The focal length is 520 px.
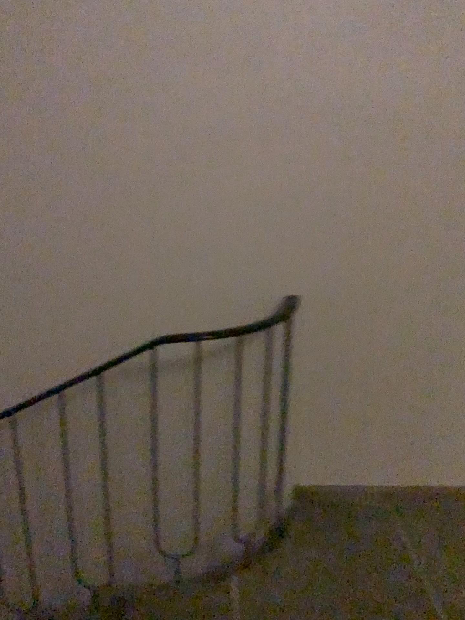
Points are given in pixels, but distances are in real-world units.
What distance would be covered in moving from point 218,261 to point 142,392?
0.62 metres

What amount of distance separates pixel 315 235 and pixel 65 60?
104cm

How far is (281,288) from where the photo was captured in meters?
1.97

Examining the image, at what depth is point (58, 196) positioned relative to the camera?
1.84m

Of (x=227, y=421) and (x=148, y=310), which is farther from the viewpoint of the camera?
(x=227, y=421)

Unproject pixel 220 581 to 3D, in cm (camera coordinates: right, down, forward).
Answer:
(-4, 98, 182)

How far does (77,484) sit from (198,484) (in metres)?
0.51

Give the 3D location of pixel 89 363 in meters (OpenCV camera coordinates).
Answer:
(-0.56, 0.24, 2.05)

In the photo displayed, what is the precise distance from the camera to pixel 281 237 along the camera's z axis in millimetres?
1905

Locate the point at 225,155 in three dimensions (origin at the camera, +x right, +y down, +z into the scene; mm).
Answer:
(-22, -520, 1814)

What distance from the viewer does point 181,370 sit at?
2059 mm

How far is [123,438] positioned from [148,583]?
0.56m

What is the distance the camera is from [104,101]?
1.75 meters

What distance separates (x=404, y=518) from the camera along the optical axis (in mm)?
2092

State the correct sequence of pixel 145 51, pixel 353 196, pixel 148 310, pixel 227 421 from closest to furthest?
1. pixel 145 51
2. pixel 353 196
3. pixel 148 310
4. pixel 227 421

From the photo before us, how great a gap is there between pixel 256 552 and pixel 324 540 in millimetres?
304

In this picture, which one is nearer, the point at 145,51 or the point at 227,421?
the point at 145,51

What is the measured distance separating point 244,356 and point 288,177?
706 mm

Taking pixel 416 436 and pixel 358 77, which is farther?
pixel 416 436

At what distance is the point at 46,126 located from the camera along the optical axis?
1.77 meters

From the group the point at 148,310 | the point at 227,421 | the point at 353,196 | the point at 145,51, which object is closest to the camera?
the point at 145,51

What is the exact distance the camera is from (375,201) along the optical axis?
1868 millimetres

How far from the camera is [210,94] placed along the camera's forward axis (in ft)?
5.75
